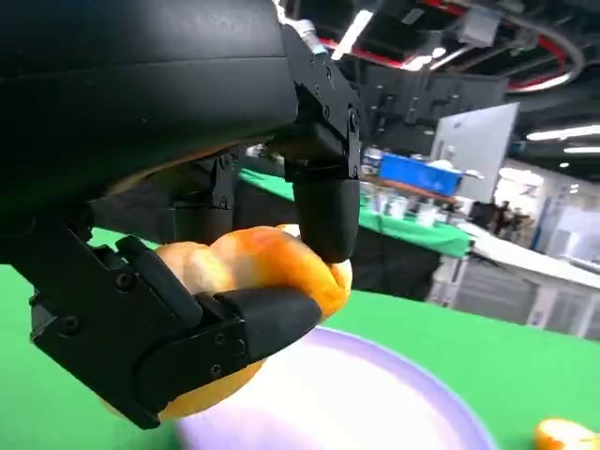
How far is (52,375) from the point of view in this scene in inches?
8.69

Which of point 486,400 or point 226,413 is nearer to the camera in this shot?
point 226,413

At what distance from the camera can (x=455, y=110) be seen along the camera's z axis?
2.186 m

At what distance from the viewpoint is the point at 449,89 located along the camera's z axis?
7.176ft

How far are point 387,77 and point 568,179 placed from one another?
3.994 meters

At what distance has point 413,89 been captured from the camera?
2300 mm

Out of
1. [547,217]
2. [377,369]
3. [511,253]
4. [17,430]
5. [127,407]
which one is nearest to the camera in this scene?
[127,407]

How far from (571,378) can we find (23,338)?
53.5 centimetres

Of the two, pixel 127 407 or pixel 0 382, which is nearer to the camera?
pixel 127 407

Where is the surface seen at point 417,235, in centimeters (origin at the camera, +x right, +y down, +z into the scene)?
(30.6, 2.5, 100.6)

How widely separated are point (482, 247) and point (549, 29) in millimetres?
3997

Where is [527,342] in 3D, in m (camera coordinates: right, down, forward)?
(0.306, 0.161, 0.504)

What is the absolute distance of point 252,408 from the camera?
0.760 feet

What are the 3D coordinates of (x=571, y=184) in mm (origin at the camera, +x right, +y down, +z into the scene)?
(3606, -575, 4946)

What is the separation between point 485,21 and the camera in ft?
13.622

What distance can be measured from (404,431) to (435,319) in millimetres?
289

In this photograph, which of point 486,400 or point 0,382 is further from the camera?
point 486,400

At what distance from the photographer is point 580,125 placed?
4.875 meters

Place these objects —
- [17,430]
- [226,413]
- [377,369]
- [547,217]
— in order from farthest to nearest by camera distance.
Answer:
[547,217] → [377,369] → [226,413] → [17,430]

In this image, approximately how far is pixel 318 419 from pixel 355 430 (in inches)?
0.99

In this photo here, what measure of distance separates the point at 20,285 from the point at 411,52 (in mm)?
6145

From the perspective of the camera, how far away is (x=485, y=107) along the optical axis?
2.113m

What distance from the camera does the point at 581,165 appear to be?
16.409 ft
